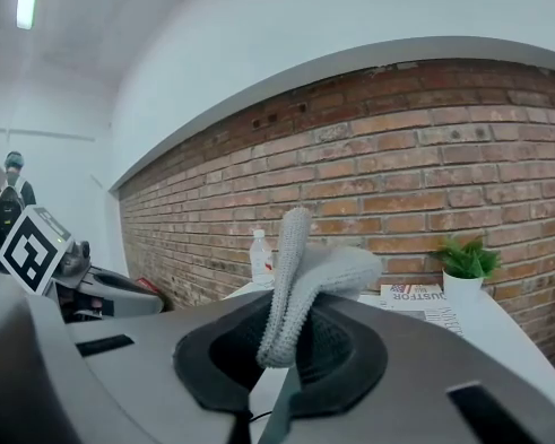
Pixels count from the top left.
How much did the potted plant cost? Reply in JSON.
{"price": null, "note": "can't tell from the photo"}
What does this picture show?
A wrist or hand-held camera view shows dark gripper fingers holding a pale textured cloth, with a white table, a bottle, printed paper, a potted plant and a brick wall behind.
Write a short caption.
A gripper holds a light knitted cloth in front of a brick wall.
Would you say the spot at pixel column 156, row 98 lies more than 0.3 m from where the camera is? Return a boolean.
true
